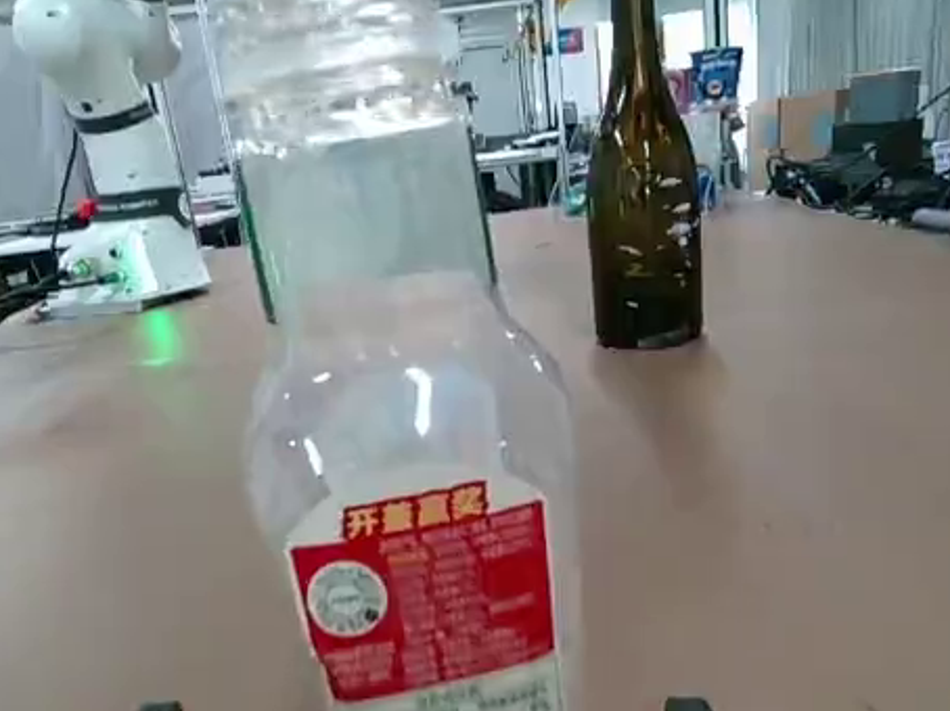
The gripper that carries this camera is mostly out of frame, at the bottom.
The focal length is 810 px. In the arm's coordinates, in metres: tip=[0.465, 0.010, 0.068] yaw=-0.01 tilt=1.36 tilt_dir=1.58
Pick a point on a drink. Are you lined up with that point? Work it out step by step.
Drink: pixel (413, 544)
Where the gripper would land if lowered vertically: (433, 703)
Gap right in the picture ≈ 0.003 m
Gap up in the picture ≈ -0.016 m (measured parallel to the ground, though from here the point appears above the landing spot)
Picture right, in the arm's axes = (cos(yaw), sin(yaw)) = (cos(-0.01), sin(-0.01)) = (1.000, -0.010)
Picture up, in the arm's axes = (-sin(yaw), cos(yaw)) = (0.010, 1.000)
Move = gap right · picture right + gap up · picture up = 0.003 · (1.000, -0.010) + (-0.016) · (0.010, 1.000) = (0.003, -0.016) m
Goal = tip + move = (0.465, 0.010) + (0.003, -0.016) = (0.468, -0.006) m
Distance to move = √(0.003² + (-0.016)²) = 0.016 m
Lined up (within 0.02 m)? 0.016 < 0.02, so yes
